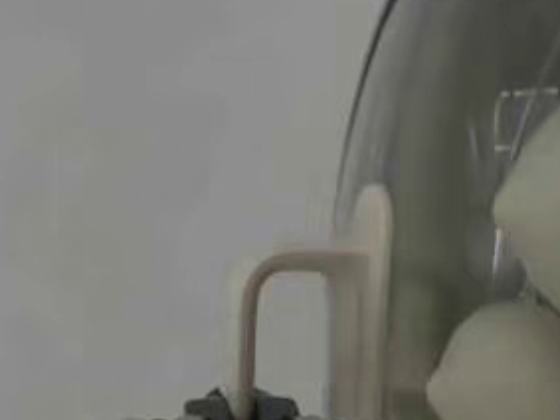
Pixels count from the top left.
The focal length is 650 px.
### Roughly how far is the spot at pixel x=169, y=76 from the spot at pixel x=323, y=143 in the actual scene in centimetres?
12.4 cm

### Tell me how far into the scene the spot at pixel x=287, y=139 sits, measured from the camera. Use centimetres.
49.0 cm

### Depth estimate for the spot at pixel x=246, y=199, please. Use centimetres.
49.2 cm

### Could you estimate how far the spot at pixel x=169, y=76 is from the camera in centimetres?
47.4 cm

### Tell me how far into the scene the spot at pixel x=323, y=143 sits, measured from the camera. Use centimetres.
49.3 cm

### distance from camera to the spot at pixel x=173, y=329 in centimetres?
48.7 cm

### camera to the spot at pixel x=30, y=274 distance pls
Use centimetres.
46.6 cm

